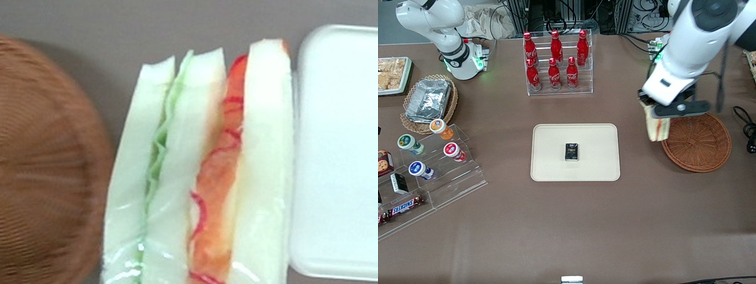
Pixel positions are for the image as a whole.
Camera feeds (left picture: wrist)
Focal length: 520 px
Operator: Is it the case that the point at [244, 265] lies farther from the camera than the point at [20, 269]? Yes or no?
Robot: no
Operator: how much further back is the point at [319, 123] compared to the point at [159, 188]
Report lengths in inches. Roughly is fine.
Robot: roughly 15 inches
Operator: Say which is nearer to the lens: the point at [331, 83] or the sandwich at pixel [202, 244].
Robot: the sandwich at pixel [202, 244]
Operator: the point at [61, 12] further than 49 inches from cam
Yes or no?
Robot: no
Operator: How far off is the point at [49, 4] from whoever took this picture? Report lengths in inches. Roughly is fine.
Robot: roughly 22 inches
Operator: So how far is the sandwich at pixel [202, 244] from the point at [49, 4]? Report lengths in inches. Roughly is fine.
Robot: roughly 19 inches
